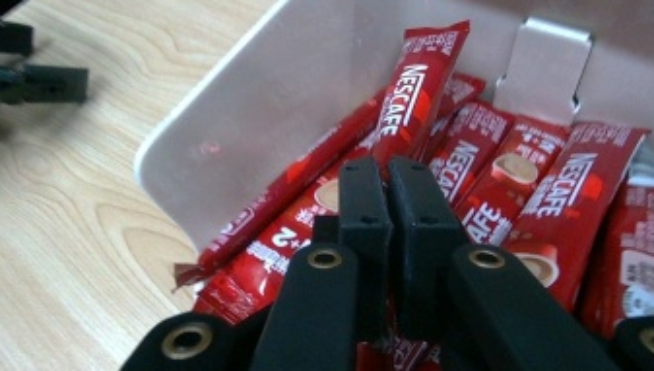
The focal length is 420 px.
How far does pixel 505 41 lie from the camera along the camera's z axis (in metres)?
0.165

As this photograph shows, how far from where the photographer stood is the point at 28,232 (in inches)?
9.82

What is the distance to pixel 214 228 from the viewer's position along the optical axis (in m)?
0.136

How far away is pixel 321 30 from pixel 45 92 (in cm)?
21.7

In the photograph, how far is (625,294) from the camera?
84mm

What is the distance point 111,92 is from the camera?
11.80 inches

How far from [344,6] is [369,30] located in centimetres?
2.1

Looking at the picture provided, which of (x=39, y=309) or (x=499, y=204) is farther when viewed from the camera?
(x=39, y=309)

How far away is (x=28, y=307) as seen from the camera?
0.223 meters

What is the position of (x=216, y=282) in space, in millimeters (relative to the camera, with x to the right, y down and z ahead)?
(-32, 28, 125)

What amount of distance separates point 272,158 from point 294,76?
29 mm

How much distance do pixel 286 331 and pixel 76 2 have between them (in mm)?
422

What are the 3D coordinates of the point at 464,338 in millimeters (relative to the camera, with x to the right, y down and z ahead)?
(23, 26, 72)

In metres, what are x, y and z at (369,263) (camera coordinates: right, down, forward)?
(0.008, 0.014, 0.079)

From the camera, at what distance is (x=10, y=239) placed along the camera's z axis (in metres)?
0.249

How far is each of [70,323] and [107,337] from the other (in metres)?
0.024

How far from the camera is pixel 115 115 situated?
0.286 m

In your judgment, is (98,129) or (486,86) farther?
(98,129)

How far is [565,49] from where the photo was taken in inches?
5.83

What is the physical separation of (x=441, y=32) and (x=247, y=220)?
98 mm

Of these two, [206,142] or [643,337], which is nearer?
[643,337]

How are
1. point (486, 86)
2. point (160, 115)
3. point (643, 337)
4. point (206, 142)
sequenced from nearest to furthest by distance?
point (643, 337), point (206, 142), point (486, 86), point (160, 115)

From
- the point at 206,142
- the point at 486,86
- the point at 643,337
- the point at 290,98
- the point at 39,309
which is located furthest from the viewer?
the point at 39,309
